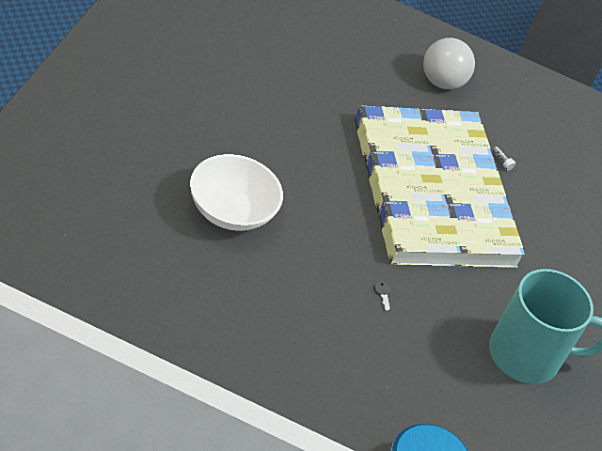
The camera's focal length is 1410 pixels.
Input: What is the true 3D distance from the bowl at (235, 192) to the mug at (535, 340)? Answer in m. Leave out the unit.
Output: 0.4
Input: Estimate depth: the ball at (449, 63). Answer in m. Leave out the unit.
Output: 1.8
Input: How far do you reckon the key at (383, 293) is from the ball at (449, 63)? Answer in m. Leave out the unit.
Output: 0.4
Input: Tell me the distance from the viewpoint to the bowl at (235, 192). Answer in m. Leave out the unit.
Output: 1.6
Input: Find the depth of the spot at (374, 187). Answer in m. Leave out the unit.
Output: 1.7
